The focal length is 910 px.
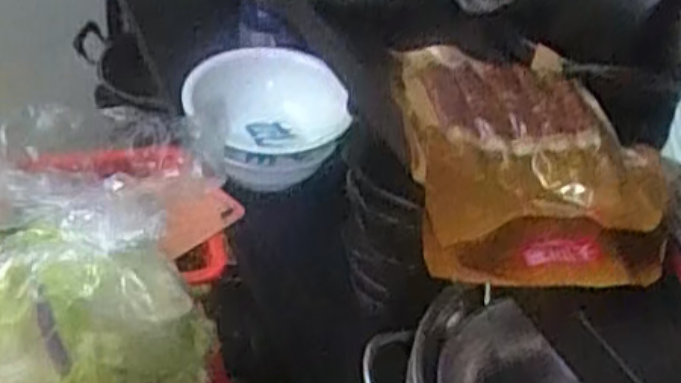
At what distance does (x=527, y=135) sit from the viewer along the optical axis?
583mm

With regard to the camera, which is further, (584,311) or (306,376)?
(306,376)

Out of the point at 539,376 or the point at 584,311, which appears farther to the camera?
the point at 539,376

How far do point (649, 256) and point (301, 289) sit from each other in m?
0.655

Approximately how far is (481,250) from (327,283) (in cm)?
58.6

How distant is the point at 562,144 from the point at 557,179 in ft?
0.088

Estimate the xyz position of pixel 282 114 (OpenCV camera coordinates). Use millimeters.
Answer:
(-89, -118, 1395)

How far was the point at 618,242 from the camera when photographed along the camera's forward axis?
50.8 centimetres

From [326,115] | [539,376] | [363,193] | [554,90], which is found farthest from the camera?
[326,115]

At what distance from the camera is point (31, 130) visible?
3.488 feet

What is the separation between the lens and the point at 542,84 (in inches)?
24.97

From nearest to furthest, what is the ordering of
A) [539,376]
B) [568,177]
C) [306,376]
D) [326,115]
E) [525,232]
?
[525,232], [568,177], [539,376], [306,376], [326,115]

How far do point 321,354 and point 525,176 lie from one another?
23.20 inches

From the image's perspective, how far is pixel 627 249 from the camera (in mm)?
510

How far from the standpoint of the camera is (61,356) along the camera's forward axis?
0.652 m

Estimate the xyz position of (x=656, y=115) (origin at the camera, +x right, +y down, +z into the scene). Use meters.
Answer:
(0.225, -0.054, 0.651)

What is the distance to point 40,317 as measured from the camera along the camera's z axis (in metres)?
0.645

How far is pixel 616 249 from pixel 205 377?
14.13 inches

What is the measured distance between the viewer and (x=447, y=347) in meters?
0.739

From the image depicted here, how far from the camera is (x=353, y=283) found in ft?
3.373

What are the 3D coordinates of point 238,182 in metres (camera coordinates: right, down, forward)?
(-0.134, -0.012, 1.200)

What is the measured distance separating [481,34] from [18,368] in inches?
16.61

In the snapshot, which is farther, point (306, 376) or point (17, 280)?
point (306, 376)
